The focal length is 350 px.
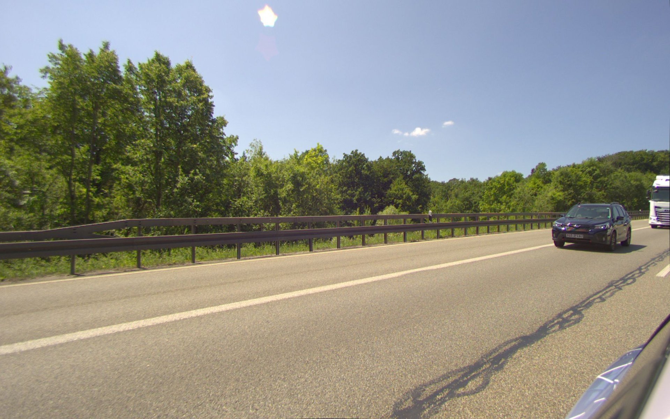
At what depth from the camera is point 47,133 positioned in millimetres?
15862

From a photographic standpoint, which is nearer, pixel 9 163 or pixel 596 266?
pixel 596 266

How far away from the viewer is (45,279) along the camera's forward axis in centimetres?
673

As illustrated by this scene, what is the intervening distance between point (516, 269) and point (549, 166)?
237 feet

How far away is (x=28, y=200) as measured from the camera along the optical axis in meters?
15.4

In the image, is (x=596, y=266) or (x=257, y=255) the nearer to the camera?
(x=596, y=266)

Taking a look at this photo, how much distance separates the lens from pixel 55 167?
17150mm

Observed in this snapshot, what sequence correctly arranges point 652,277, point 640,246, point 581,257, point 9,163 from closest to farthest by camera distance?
point 652,277 → point 581,257 → point 640,246 → point 9,163

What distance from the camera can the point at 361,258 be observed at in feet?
31.8

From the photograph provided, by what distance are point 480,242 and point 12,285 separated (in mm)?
14321

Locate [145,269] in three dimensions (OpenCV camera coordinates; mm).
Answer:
(-4452, 1472, 8337)

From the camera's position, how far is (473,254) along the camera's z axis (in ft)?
35.8

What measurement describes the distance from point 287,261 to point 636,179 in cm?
9243

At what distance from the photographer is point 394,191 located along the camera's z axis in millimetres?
77636

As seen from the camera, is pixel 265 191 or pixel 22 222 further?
pixel 265 191

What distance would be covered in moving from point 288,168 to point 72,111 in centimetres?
1060

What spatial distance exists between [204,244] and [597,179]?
64973mm

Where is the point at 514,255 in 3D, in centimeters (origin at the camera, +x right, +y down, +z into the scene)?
(563, 148, 1060)

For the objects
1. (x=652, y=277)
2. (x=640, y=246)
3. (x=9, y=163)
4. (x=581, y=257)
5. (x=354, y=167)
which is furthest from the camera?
(x=354, y=167)

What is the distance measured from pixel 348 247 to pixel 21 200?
14.3m

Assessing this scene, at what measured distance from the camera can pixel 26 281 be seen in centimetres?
689

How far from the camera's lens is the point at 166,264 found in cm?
900

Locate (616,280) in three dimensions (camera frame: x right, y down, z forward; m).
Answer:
(6.00, 1.50, 7.26)
